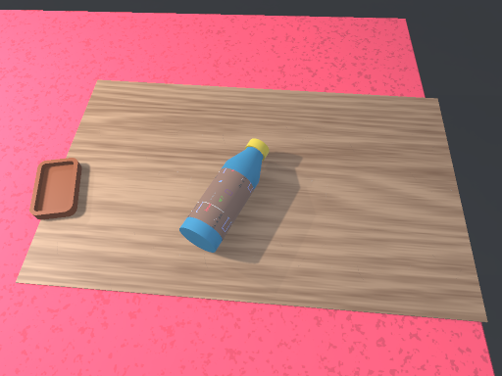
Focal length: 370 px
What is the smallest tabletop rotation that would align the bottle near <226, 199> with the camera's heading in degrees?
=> 30°
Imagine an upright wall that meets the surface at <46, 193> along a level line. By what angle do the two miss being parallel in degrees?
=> 89°
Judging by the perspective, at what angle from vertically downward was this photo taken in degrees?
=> 30°
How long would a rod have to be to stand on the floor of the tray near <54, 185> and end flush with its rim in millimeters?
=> 8mm
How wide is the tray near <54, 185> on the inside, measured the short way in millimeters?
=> 42mm
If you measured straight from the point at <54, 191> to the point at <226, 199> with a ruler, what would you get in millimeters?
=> 237mm
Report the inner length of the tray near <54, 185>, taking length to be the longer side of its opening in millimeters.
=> 73mm
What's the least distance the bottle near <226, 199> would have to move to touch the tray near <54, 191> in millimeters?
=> 147mm
